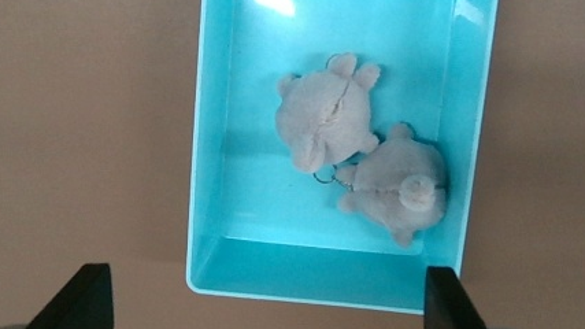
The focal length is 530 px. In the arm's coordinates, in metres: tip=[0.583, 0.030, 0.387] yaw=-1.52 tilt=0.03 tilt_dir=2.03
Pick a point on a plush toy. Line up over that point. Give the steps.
Plush toy: at (322, 117)
Spot straight below the gripper: (301, 127)
Gap right in the image: about 0.020 m
Gap up in the image: about 0.010 m
Image right, in the arm's axes = (cos(yaw), sin(yaw)) = (cos(-1.52), sin(-1.52)) = (0.051, -0.999)
Image up, in the arm's axes = (-sin(yaw), cos(yaw)) = (0.999, 0.051)
Move = gap right * image right + gap up * image up = 0.020 * (0.051, -0.999) + 0.010 * (0.999, 0.051) = (0.011, -0.019) m
Goal = tip + move = (0.583, 0.030) + (0.011, -0.019) = (0.594, 0.011) m
Distance to move = sqrt(0.011^2 + (-0.019)^2) = 0.022 m
Lined up to begin with (within 0.02 m)? 0.022 >= 0.02, so no
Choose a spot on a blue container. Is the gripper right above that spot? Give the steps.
Blue container: at (292, 0)
Spot straight below the gripper: (301, 127)
Gap right in the image: about -0.009 m
Gap up in the image: about 0.121 m
Image right, in the arm's axes = (cos(yaw), sin(yaw)) = (cos(-1.52), sin(-1.52)) = (0.051, -0.999)
Image up, in the arm's axes = (-sin(yaw), cos(yaw)) = (0.999, 0.051)
Move = gap right * image right + gap up * image up = -0.009 * (0.051, -0.999) + 0.121 * (0.999, 0.051) = (0.120, 0.015) m
Goal = tip + move = (0.583, 0.030) + (0.120, 0.015) = (0.703, 0.045) m
Distance to move = sqrt(0.120^2 + 0.015^2) = 0.121 m
Lined up (within 0.02 m)? 0.121 >= 0.02, so no
